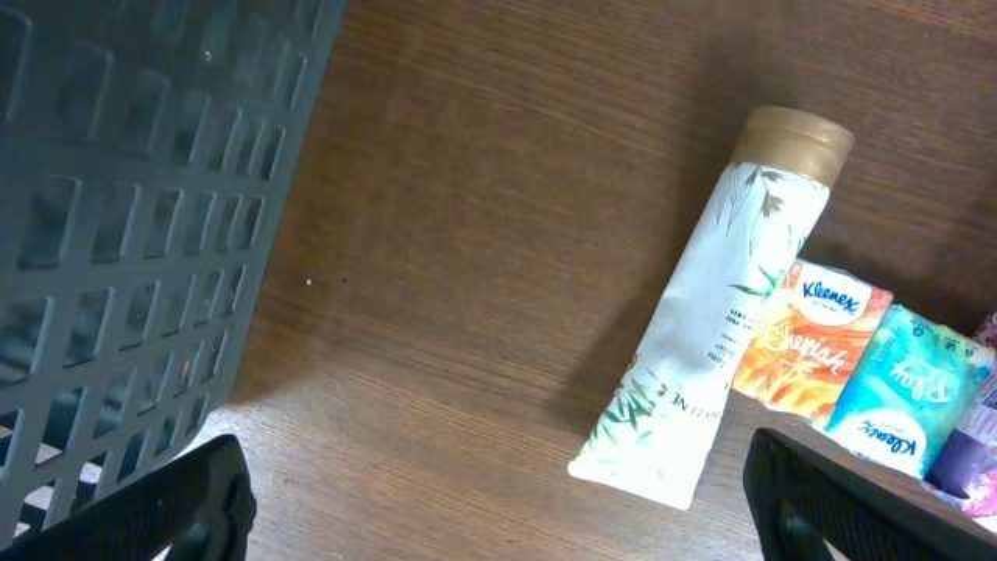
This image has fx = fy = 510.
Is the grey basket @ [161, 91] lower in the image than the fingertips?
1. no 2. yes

1

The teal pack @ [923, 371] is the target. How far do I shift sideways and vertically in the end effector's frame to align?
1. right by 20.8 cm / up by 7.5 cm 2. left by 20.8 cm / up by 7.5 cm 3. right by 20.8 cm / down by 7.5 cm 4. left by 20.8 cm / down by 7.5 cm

3

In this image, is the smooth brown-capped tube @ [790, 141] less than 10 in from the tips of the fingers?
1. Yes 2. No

1

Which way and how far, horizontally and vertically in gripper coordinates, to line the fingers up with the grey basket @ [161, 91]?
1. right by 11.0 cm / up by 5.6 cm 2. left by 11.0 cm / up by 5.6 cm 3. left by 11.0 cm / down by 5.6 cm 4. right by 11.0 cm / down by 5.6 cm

2

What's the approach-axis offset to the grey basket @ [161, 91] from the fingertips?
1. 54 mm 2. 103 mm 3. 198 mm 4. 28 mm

2

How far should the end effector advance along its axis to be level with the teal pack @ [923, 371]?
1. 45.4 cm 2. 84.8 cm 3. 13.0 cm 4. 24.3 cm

3

